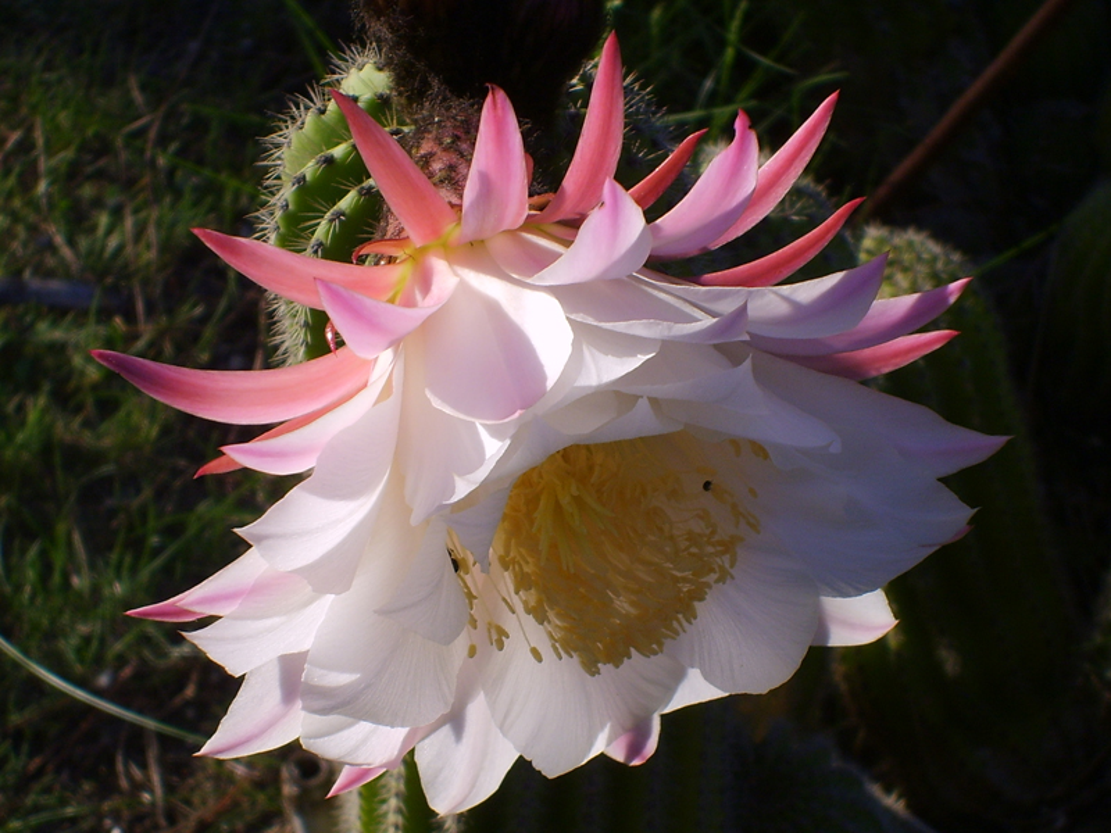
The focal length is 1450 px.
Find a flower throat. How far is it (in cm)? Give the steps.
Pixel: (620, 544)
Edge pixels: (520, 603), (739, 444)
Apparent size = √((739 - 520)² + (603 - 444)²) = 271 px
Actual size ≈ 5.4 cm
Distance = focal length × actual size / apparent size = 1450 × 5.4 / 271 = 28.9 cm
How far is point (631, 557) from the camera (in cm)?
28.8
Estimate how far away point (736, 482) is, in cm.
28.9
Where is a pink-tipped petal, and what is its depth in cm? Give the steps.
Pixel: (245, 386)
Edge pixels: (92, 353), (361, 386)
Apparent size = √((361 - 92)² + (386 - 353)²) = 271 px
Actual size ≈ 4.9 cm
Distance = focal length × actual size / apparent size = 1450 × 4.9 / 271 = 26.2 cm
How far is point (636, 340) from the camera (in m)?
0.248
